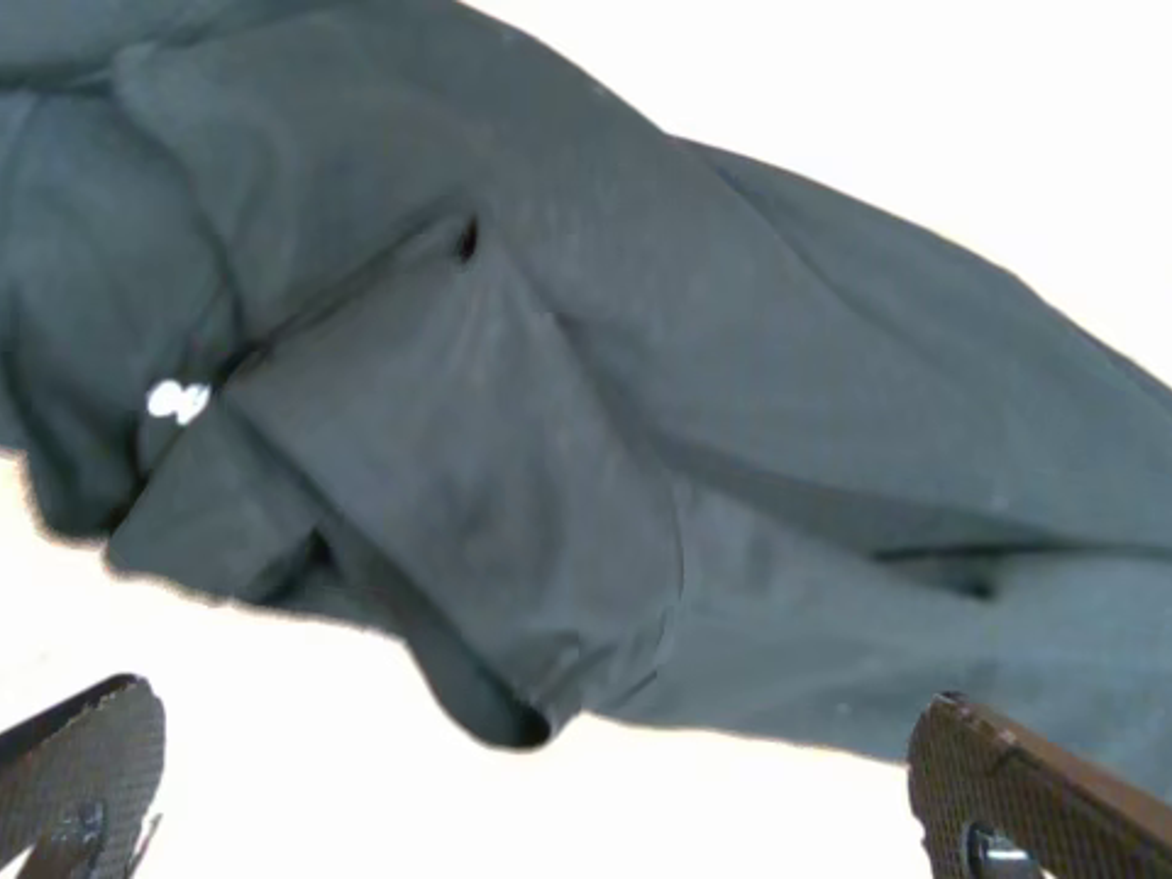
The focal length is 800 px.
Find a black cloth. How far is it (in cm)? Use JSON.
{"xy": [650, 435], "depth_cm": 28.0}
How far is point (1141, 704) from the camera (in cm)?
34.4
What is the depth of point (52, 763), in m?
0.075
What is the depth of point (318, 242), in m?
0.247
